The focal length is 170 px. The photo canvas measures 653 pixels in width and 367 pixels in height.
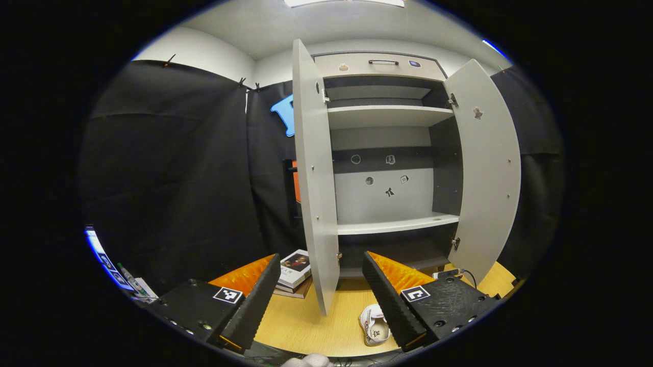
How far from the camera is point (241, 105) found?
2.718 feet

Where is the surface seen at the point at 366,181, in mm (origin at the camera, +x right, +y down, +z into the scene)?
(184, -20, 718)

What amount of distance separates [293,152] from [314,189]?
2.382 ft

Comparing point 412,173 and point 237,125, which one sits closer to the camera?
point 412,173

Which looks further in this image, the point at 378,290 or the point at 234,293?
the point at 378,290

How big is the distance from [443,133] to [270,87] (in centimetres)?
108.3

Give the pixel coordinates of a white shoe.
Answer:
(375, 326)

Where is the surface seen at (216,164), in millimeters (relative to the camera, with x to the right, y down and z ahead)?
(-572, -127, 710)

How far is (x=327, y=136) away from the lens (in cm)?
41.9

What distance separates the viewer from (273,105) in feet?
2.97

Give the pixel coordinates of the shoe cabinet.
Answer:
(387, 224)

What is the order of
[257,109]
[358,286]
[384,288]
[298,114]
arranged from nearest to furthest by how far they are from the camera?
[384,288], [298,114], [358,286], [257,109]

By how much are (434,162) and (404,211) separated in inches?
11.97

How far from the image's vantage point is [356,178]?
72.3 centimetres

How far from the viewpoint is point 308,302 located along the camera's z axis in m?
0.46

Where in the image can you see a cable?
(474, 279)

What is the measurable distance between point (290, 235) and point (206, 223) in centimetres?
51.5

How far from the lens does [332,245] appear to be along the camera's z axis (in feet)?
1.25

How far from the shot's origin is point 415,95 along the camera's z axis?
1.769 feet

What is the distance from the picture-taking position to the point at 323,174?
0.34m
